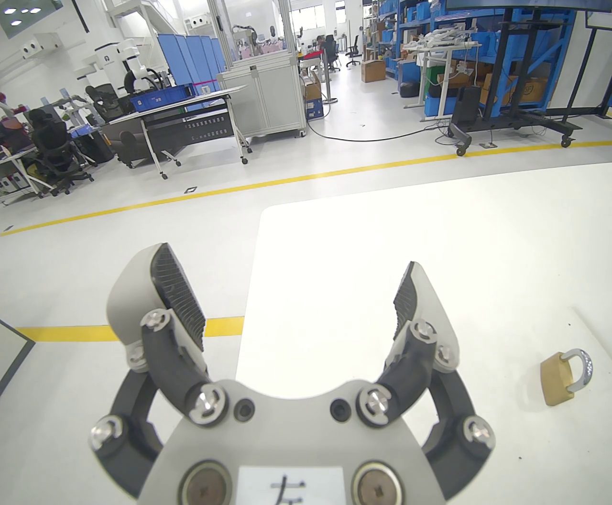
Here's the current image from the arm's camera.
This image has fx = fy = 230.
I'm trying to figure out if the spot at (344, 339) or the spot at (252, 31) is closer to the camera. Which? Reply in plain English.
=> Should be the spot at (344, 339).
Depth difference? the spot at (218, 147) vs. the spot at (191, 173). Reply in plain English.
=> Something like 0.51 m.
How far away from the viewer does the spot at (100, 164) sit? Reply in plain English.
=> The camera is 4.06 m from the spot at (100, 164).
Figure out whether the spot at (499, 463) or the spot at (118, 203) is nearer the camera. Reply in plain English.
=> The closer one is the spot at (499, 463).
